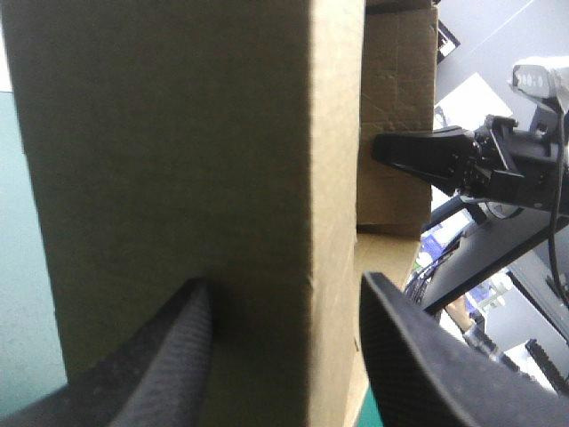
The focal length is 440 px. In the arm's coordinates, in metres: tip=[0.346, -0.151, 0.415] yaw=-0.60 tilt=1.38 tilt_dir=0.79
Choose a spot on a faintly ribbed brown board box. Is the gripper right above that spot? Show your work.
Faintly ribbed brown board box: at (190, 128)
Spot straight below the gripper: (286, 307)
Error right in the image ≈ -0.048 m
Error up in the image ≈ 0.018 m
Image right, in the arm's axes = (cos(yaw), sin(yaw)) = (cos(-0.60), sin(-0.60)) = (0.825, -0.565)
Image up, in the arm's axes = (-sin(yaw), cos(yaw)) = (0.565, 0.825)
Move = error right × image right + error up × image up = -0.048 × (0.825, -0.565) + 0.018 × (0.565, 0.825) = (-0.029, 0.042) m
Target = tip + move = (0.346, -0.151) + (-0.029, 0.042) = (0.317, -0.109) m
Length of the move = √((-0.029)² + 0.042²) = 0.051 m
Lined up (within 0.02 m)? 0.051 ≥ 0.02, so no
